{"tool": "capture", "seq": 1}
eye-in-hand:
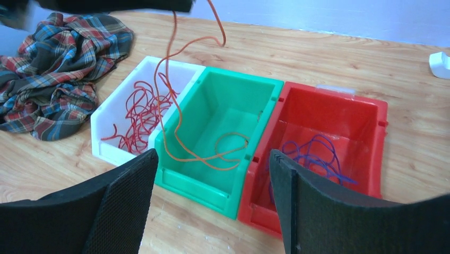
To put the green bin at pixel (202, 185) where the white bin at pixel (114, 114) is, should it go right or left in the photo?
left
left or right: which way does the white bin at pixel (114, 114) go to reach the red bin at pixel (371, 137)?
right
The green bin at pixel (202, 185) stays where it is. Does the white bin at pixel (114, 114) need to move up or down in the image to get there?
down
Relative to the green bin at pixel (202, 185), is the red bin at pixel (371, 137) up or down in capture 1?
up
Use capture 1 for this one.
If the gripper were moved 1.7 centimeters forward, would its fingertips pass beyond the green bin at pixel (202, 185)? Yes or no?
no
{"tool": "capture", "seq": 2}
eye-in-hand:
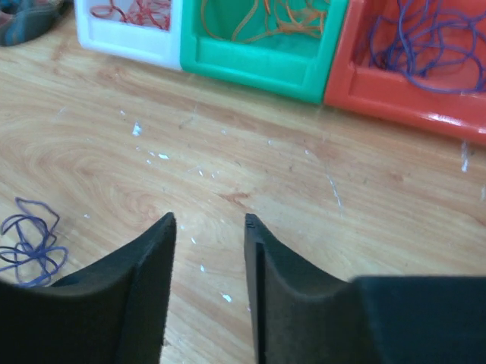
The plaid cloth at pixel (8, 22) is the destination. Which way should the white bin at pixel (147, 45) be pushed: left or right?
left
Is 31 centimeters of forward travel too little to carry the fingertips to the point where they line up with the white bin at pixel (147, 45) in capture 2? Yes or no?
no
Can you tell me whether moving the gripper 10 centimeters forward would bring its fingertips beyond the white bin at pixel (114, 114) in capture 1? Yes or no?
no
